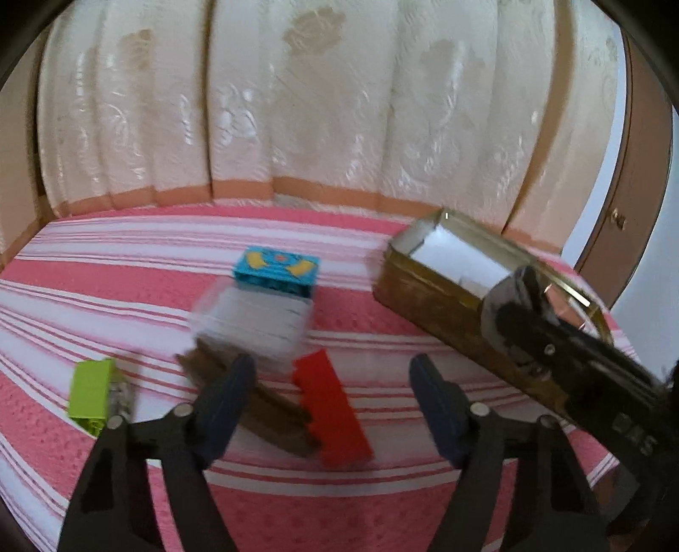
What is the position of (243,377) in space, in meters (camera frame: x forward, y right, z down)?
(0.095, -0.035, 0.034)

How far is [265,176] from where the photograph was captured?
32.1 cm

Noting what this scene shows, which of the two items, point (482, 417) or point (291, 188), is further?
point (291, 188)

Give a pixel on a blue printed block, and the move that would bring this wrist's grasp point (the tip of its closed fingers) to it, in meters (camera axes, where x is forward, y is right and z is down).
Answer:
(276, 269), offset (0.063, -0.042, -0.050)

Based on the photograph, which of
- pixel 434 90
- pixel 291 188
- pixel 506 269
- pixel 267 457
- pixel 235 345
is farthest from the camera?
pixel 291 188

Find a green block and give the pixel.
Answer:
(93, 392)

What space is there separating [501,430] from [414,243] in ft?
0.858

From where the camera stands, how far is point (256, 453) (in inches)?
4.62

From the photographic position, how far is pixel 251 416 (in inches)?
4.77

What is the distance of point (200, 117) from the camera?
0.810 feet

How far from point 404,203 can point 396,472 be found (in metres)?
0.362

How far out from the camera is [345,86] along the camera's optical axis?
24.8 centimetres

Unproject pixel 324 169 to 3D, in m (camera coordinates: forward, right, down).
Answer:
(0.337, -0.011, -0.170)

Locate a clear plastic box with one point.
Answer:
(254, 322)

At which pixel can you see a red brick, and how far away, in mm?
(331, 407), 123 mm

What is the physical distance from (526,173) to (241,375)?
1.734 feet

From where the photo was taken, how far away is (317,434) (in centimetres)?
11.6

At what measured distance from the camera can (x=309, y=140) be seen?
31.2 cm

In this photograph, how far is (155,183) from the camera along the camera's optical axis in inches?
11.71

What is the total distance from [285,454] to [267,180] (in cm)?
32.4

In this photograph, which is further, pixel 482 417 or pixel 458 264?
pixel 458 264
